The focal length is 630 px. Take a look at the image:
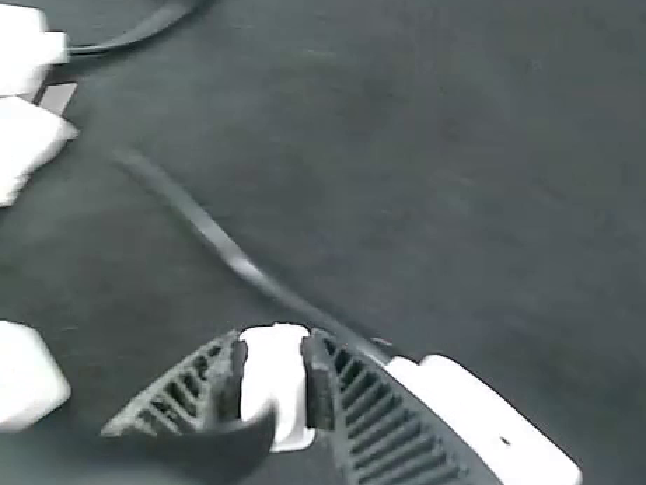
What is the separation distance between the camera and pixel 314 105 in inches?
9.45

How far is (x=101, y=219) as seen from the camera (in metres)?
0.23

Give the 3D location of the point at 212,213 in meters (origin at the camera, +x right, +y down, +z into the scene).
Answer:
(-0.040, -0.010, 0.228)

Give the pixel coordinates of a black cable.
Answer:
(215,240)

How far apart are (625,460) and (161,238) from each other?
0.548 feet

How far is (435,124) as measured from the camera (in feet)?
0.77

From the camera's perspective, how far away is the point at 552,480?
0.17m

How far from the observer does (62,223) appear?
231 mm

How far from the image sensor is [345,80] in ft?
0.80

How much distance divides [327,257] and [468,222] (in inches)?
1.98

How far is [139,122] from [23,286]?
7.3cm

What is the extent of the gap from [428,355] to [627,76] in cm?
12.6

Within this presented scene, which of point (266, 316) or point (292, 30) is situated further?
point (292, 30)

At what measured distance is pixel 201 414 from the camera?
0.10m

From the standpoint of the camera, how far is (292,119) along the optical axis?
23.9cm

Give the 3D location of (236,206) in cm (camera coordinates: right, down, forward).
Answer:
(-3.1, -1.3, 22.8)

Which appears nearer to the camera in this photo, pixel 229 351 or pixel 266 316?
pixel 229 351

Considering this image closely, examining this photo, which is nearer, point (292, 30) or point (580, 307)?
point (580, 307)
